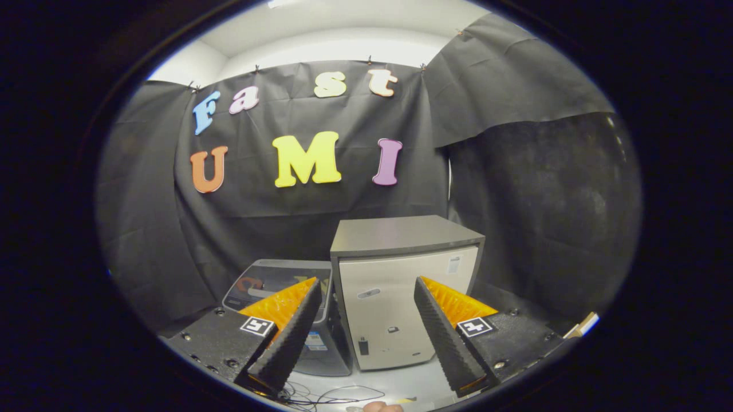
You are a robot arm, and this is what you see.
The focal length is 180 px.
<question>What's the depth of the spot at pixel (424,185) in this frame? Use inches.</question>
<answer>about 29.1 inches</answer>
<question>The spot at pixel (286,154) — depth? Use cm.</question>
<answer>about 63.8 centimeters</answer>
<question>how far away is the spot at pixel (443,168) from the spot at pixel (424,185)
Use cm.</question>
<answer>about 12.5 centimeters</answer>
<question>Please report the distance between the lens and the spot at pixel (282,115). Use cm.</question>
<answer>about 60.5 centimeters</answer>
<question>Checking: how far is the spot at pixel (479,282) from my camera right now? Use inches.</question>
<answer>about 22.1 inches</answer>
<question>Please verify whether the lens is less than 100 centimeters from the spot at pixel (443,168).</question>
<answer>yes</answer>
